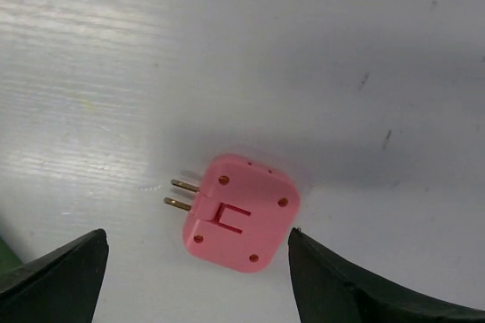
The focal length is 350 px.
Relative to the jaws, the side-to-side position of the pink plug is 1.0in right.
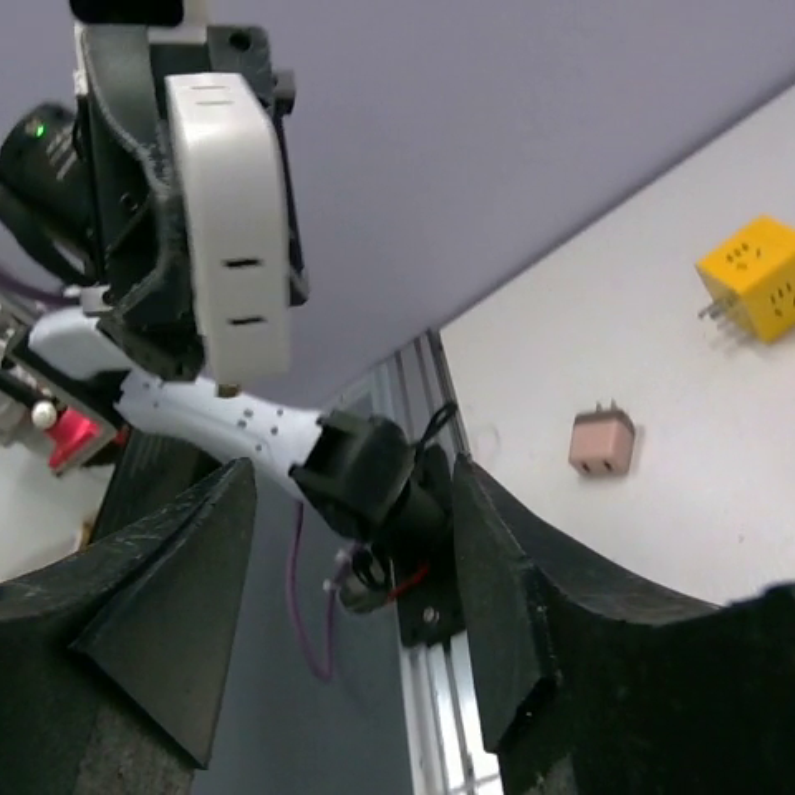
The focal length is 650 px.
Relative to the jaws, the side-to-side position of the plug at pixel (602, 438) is 7.0in right.
